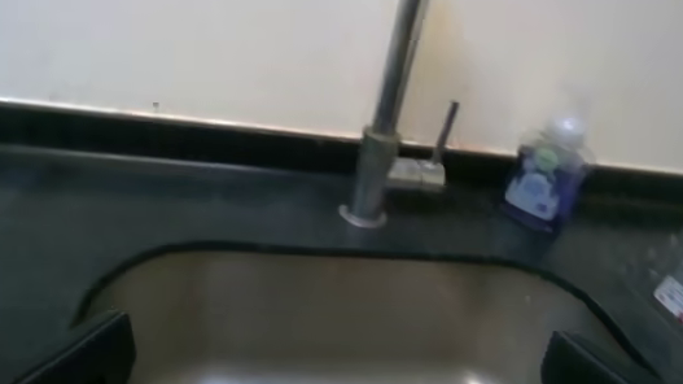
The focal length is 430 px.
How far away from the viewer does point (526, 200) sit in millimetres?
455

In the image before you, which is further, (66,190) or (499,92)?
(499,92)

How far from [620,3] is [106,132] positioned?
1.818 ft

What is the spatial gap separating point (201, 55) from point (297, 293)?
0.826 feet

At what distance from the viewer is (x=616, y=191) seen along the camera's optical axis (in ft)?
1.781

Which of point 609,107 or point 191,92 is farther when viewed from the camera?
point 609,107

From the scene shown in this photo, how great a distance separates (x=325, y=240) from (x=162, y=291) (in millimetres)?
140

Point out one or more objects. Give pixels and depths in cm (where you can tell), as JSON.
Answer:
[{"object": "faucet", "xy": [398, 74], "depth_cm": 34.9}, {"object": "soap bottle", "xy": [544, 170], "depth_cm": 43.5}, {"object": "sink basin", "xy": [353, 334]}]

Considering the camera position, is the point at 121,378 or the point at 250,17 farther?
the point at 250,17

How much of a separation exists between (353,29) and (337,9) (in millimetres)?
24

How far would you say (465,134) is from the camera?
0.501m

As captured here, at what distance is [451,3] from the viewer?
42.9 cm

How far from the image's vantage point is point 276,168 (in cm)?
47.0

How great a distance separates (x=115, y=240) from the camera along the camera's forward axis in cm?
33.7

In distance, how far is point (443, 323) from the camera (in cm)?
42.2

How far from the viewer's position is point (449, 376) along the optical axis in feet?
1.393

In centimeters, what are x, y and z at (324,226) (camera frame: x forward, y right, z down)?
(39.3, -1.6, 3.2)

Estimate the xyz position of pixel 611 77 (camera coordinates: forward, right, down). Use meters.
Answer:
(0.491, 0.311, -0.133)
